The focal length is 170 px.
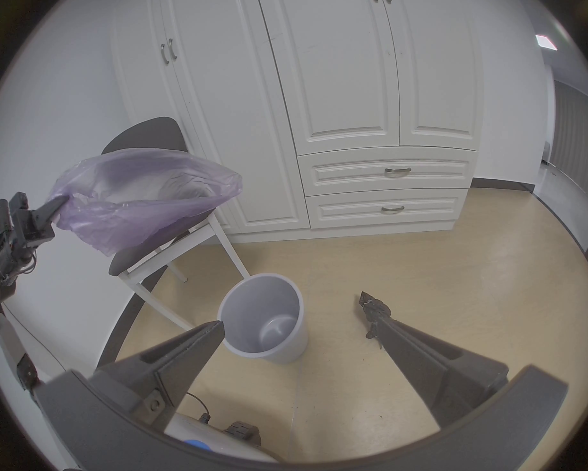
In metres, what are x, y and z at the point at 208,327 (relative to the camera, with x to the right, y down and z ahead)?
(-0.047, 0.049, 0.077)

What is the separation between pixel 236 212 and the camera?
846mm

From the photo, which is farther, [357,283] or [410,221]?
[410,221]

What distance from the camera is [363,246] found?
78.0 centimetres

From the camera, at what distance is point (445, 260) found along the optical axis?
23.18 inches

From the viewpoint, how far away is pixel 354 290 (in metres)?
0.61

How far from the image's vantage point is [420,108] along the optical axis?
0.41m

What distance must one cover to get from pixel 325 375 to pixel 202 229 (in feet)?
1.90

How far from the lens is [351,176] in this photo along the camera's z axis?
2.072 feet

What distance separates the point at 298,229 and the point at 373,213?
386mm

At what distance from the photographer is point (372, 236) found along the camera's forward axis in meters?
0.82

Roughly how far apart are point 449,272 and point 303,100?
35.20 inches

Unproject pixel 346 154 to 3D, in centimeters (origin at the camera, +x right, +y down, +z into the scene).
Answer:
(19.8, -30.8, 57.6)

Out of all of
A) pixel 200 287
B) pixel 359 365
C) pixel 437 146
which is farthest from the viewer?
pixel 200 287

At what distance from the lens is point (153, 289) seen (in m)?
0.85

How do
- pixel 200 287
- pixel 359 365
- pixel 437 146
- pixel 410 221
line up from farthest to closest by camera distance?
pixel 200 287
pixel 410 221
pixel 437 146
pixel 359 365

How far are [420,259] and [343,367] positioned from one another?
0.56 m

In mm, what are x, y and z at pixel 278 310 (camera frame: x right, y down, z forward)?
(-56, 267, 560)

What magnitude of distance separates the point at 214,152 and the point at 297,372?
0.89 metres

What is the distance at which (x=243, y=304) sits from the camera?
47.5 cm

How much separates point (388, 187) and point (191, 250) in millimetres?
1256

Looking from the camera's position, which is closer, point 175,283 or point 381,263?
point 381,263
